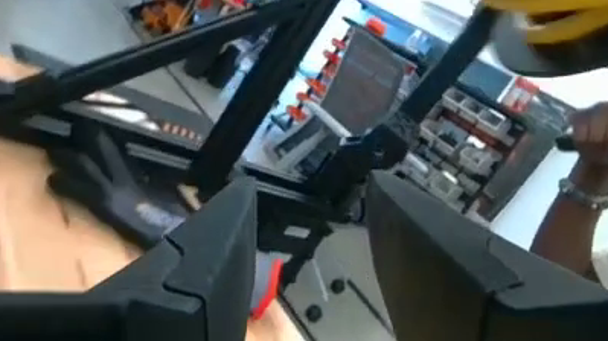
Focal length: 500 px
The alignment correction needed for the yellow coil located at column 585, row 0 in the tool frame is 6 centimetres to the right and 4 centimetres up.
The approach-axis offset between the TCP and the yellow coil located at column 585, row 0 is 2 centimetres.
